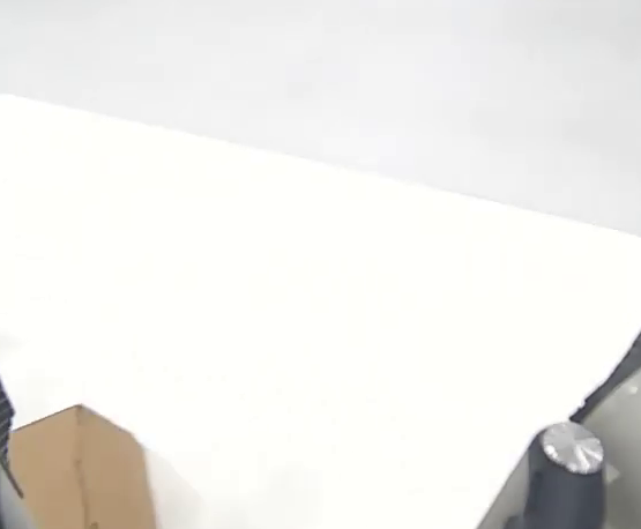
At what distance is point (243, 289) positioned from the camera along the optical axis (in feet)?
1.418

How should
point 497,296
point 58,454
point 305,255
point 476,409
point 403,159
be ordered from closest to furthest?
point 58,454, point 476,409, point 497,296, point 305,255, point 403,159

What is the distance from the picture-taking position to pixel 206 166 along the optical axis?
0.525 meters

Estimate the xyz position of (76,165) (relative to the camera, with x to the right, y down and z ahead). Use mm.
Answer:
(-260, -104, 565)

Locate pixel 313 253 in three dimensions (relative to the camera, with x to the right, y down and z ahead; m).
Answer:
(-0.010, -0.009, 0.438)

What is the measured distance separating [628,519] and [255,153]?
47.6 centimetres

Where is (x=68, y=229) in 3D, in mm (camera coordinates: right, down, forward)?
(-244, -34, 511)

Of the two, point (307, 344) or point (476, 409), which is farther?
point (307, 344)

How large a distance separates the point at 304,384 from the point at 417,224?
15.3 centimetres

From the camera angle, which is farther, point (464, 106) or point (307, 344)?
point (464, 106)

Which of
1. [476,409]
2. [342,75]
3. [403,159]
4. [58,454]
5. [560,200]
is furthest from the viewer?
[342,75]

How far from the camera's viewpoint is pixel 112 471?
321mm

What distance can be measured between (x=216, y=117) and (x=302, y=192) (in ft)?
3.953

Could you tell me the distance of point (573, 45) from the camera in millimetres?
1471

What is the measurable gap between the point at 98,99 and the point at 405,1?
1.035m

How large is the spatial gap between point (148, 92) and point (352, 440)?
1.648 m

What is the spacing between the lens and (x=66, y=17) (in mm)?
2186

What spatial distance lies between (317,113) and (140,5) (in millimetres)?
1097

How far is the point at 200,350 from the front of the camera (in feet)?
1.336

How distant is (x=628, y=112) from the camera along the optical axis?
1.296 m

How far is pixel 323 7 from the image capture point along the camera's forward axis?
1.824 meters

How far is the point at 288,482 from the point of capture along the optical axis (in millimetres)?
339
